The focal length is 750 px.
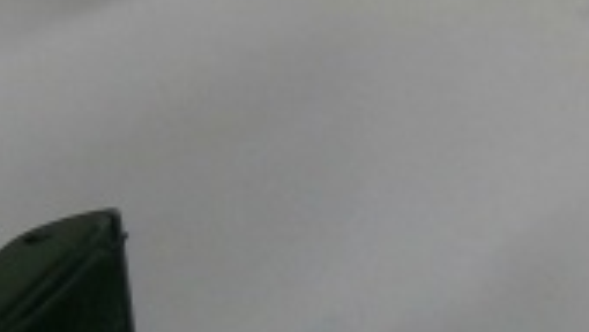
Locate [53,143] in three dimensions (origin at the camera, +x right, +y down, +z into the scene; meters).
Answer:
(-0.050, -0.005, 0.167)

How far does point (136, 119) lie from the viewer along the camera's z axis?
0.170 metres

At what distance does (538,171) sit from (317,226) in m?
0.050

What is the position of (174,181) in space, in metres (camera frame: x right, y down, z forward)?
(-0.024, 0.003, 0.160)

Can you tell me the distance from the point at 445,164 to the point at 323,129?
28 mm

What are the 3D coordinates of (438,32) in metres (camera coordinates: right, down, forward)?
(0.036, -0.033, 0.185)

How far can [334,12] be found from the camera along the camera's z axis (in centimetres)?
19.0

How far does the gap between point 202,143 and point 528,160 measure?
0.233ft

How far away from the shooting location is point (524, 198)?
0.510 feet

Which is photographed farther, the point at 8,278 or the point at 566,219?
the point at 566,219

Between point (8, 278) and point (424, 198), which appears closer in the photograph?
point (8, 278)

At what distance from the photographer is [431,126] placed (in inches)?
6.59

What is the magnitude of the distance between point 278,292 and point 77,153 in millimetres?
54

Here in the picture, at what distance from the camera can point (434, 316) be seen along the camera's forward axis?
0.140 meters

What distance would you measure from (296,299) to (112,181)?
4.7 cm

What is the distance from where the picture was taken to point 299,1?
0.192 metres

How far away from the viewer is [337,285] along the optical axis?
0.145 m

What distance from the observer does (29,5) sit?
0.192 meters

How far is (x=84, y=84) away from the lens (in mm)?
177

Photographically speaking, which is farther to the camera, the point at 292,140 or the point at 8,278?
the point at 292,140
